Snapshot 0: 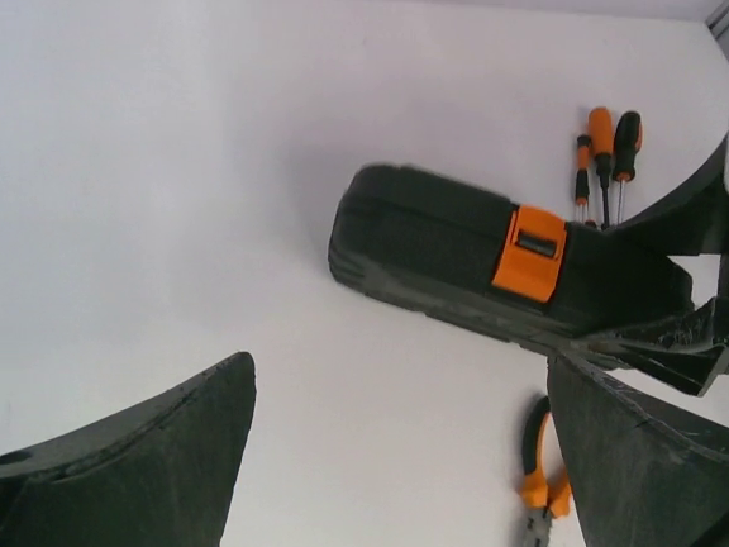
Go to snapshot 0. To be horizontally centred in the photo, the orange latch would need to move left.
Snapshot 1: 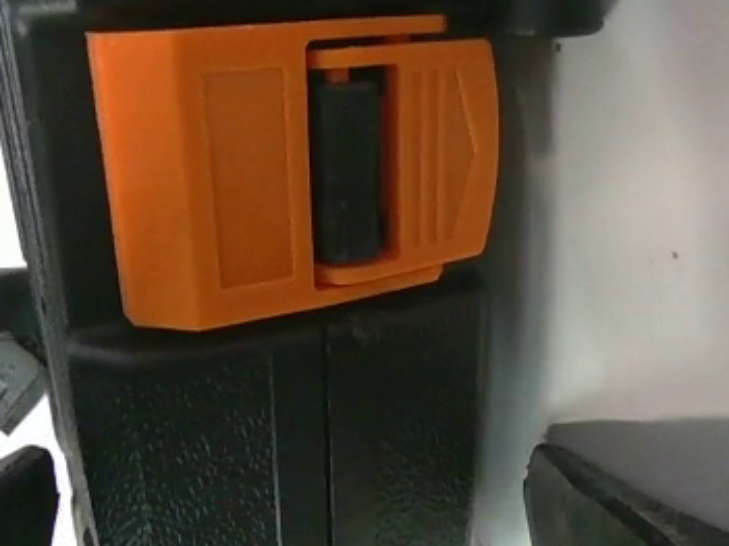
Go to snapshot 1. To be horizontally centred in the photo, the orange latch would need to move right.
